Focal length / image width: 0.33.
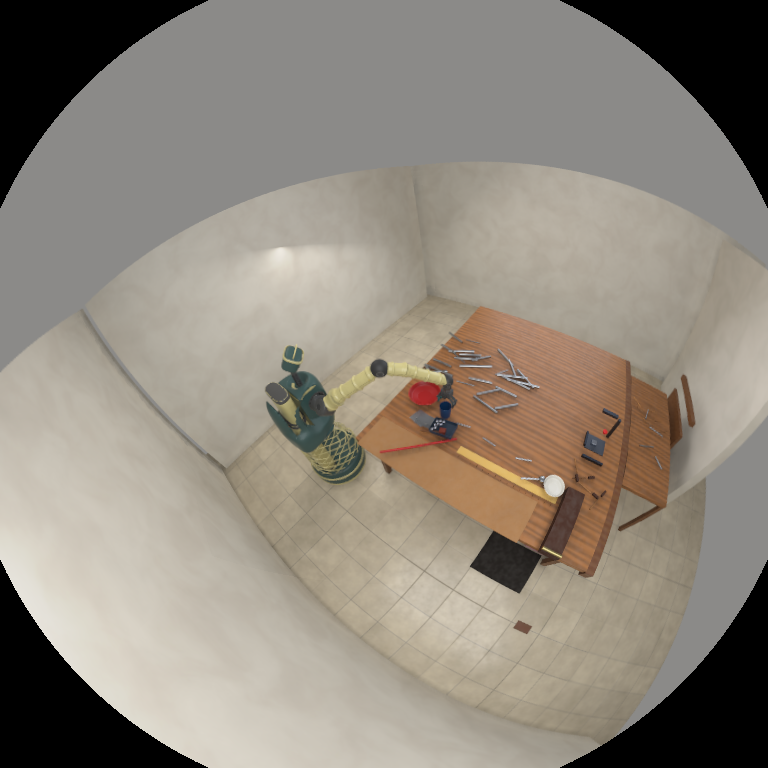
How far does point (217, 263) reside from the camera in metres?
1.83

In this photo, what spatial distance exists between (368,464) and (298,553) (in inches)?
45.35

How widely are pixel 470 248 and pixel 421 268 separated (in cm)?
100.7

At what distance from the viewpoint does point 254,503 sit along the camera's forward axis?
2.33 meters

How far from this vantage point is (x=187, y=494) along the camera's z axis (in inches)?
52.56

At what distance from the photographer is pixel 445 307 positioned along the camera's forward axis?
170.23 inches

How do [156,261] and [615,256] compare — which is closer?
[156,261]

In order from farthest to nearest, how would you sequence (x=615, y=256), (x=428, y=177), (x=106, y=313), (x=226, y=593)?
(x=428, y=177), (x=615, y=256), (x=106, y=313), (x=226, y=593)

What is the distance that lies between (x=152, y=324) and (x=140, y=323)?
0.405ft

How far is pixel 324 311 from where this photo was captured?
3061 millimetres

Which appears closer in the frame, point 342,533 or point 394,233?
point 342,533

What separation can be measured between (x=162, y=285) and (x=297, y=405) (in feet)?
5.46

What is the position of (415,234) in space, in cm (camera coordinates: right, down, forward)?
(52.6, -249.7, 372.8)

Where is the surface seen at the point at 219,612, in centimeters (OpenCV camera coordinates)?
(-72.3, 100.4, 62.0)

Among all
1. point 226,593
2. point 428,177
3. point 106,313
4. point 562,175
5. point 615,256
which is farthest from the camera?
point 428,177

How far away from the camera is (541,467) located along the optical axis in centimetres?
142.8

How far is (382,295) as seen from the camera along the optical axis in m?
3.75

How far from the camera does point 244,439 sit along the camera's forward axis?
110.26 inches

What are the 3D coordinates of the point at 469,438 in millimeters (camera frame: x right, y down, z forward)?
(607, 387, 1711)

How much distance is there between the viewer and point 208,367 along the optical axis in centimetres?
215.7

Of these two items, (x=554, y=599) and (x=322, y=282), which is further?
(x=322, y=282)

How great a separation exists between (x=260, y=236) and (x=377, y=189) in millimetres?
1810

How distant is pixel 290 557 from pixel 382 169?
4.74 metres
